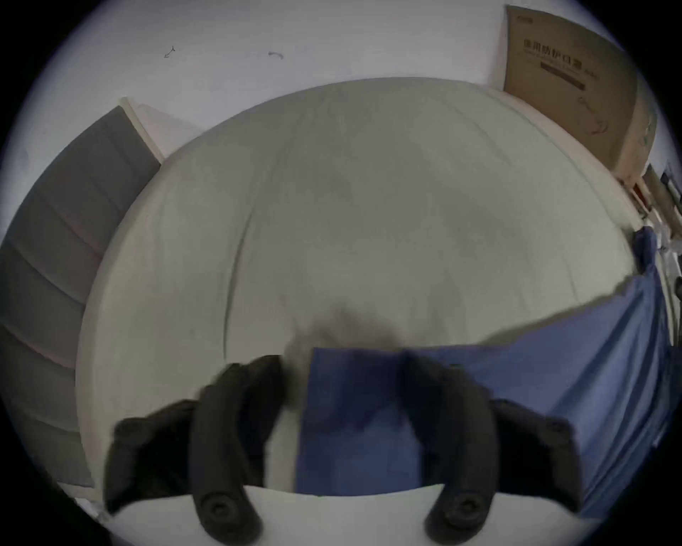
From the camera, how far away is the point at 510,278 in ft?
0.342

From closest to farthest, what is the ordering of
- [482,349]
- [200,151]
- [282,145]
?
1. [482,349]
2. [282,145]
3. [200,151]

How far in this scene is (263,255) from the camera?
0.484 ft

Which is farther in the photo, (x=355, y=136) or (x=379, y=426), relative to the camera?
(x=355, y=136)

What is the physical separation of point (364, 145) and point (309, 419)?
253 millimetres

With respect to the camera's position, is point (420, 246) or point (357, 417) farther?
point (420, 246)

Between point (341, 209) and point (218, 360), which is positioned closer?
point (218, 360)

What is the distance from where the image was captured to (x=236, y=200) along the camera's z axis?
0.193m

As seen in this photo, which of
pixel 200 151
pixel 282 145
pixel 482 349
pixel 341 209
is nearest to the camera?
pixel 482 349

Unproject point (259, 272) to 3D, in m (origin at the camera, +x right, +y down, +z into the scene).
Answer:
(-0.060, -0.001, 0.141)

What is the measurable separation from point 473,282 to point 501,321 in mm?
31

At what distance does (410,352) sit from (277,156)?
258 mm

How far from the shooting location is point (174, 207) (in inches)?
9.25

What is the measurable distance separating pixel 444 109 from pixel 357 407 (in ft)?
1.349

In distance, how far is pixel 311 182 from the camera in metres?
0.179

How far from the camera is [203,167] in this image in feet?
0.924

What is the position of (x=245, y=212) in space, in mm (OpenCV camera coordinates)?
(-94, -60, 178)

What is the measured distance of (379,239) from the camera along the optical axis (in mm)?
135

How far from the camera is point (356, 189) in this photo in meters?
0.162

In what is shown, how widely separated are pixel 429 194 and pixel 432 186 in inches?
0.48

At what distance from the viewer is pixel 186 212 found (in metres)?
0.214

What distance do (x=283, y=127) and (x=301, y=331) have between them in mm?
334

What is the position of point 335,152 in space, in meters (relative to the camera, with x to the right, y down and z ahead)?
(-0.006, -0.135, 0.198)
